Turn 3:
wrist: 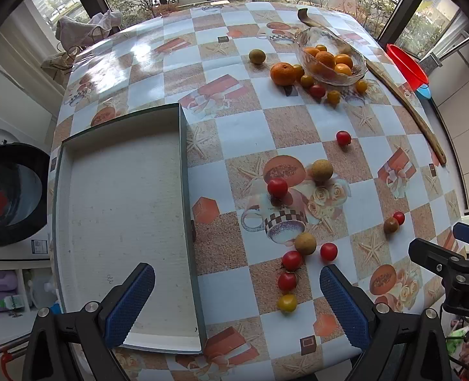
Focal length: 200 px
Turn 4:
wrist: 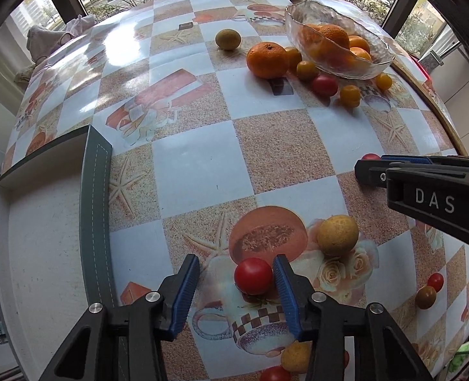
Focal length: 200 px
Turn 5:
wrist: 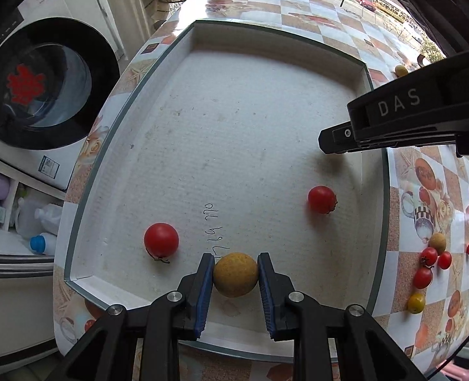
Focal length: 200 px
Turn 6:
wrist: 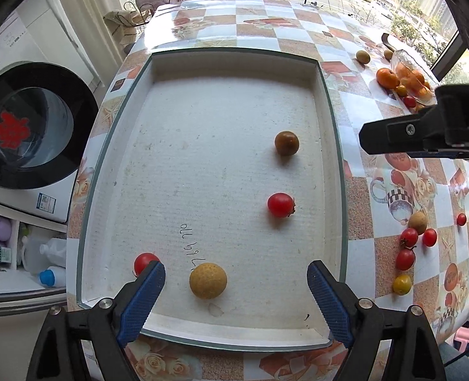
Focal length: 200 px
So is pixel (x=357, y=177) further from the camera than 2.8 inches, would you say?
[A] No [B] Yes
[B] Yes
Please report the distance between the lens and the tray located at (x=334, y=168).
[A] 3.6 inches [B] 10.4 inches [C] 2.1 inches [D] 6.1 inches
[D] 6.1 inches
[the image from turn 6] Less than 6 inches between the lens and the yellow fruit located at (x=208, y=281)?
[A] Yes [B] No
[A] Yes
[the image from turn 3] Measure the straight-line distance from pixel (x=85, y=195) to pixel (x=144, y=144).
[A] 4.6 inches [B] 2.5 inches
[A] 4.6 inches
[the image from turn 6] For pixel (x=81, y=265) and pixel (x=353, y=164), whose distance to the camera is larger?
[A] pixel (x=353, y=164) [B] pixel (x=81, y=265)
[A] pixel (x=353, y=164)
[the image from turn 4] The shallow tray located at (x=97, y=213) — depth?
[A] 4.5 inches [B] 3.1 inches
[A] 4.5 inches
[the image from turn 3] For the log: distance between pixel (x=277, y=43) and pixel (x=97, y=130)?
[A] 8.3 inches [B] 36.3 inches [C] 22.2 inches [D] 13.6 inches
[D] 13.6 inches
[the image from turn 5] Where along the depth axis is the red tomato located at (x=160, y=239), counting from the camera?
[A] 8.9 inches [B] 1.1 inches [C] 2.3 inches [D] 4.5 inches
[D] 4.5 inches
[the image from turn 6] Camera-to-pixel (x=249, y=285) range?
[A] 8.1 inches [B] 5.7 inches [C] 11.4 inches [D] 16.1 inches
[B] 5.7 inches
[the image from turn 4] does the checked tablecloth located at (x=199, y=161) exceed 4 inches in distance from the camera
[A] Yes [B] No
[A] Yes
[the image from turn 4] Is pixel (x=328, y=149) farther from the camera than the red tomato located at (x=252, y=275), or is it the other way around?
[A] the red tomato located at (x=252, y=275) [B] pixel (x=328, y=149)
[B] pixel (x=328, y=149)
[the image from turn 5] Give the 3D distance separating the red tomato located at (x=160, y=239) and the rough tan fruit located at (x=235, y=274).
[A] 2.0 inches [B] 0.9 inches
[A] 2.0 inches
